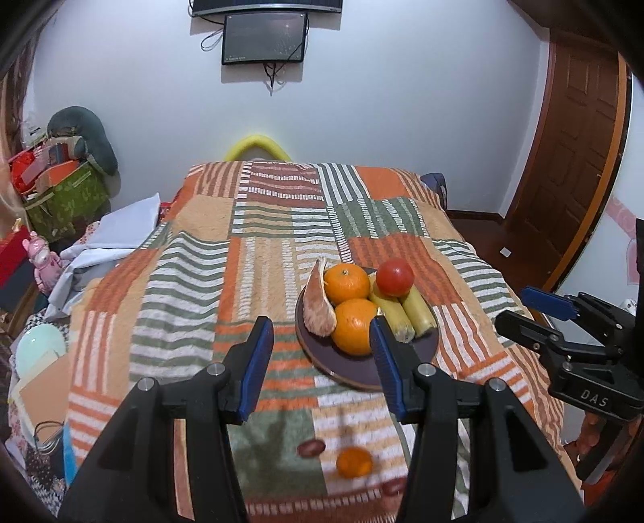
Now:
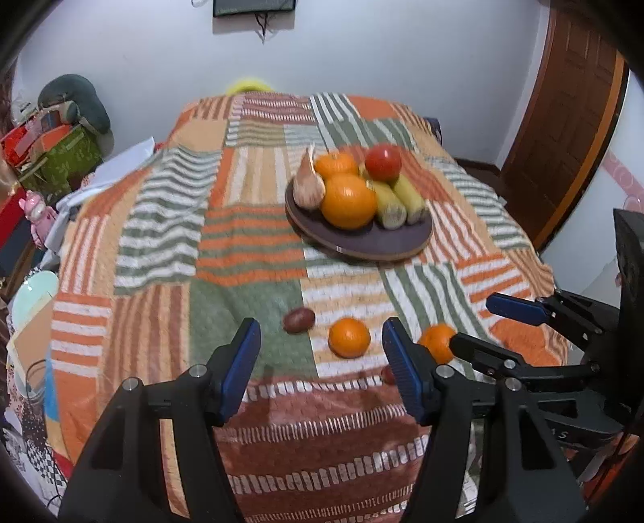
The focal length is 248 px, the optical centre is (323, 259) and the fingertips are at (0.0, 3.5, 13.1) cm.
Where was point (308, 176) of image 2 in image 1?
[318, 300]
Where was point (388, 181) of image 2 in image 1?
[398, 298]
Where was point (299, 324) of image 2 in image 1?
[311, 453]
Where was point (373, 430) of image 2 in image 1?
out of view
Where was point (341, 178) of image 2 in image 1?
[352, 305]
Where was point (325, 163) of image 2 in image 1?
[335, 279]
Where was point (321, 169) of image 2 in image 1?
[331, 287]
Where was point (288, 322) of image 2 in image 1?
[301, 452]
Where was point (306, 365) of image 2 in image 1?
[317, 484]
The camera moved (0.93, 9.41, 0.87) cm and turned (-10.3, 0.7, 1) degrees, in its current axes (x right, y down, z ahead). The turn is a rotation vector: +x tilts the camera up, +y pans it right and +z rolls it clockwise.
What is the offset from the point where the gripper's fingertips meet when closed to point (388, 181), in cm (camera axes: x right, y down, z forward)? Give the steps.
Match in image 1: (398, 298)
Lens distortion: too large to triangulate
Estimated depth: about 31.4 cm
Right of the camera: about 8.7 cm
Down from the camera: about -10.5 cm
From the fingertips = (right, down, depth) - fingertips = (8.7, -10.5, 31.4) - (0.0, 3.5, 13.1) = (8.7, -14.0, 18.3) cm
Is that point where the fingertips would close? no
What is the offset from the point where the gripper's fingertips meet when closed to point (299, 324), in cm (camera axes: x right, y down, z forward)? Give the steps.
Match in image 1: (311, 453)
Lens distortion: too large to triangulate
Estimated depth: about 20.1 cm
Right of the camera: about -2.0 cm
Down from the camera: about 5.5 cm
From the fingertips = (right, down, depth) - fingertips = (-2.0, 5.5, 20.1) - (0.0, 3.5, 13.1) = (-2.0, 2.0, 7.0) cm
Is that point where the fingertips would close? no
